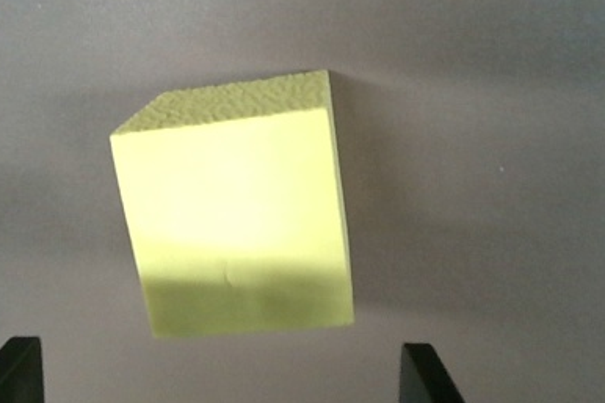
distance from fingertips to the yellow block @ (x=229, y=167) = 0.06m
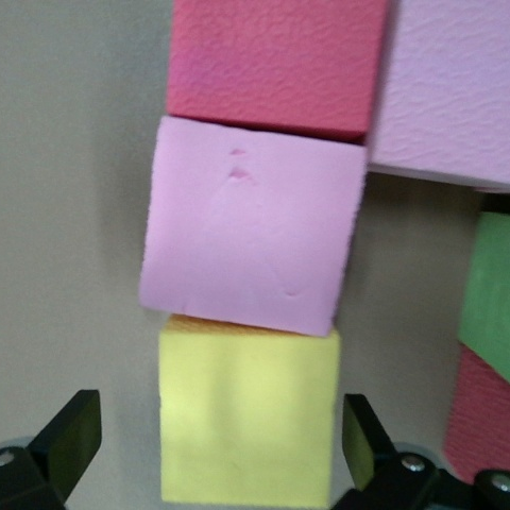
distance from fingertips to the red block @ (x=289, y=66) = 0.13m
